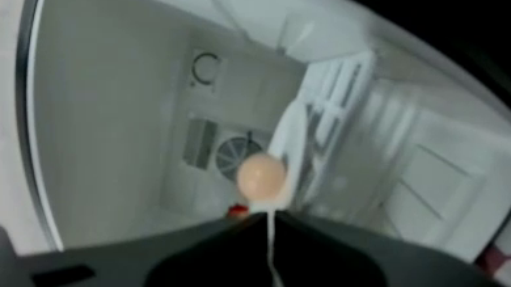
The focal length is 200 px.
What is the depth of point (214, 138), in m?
0.30
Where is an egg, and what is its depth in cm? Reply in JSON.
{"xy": [261, 174], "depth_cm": 15.0}
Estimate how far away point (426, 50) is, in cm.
6.9
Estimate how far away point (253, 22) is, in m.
0.12
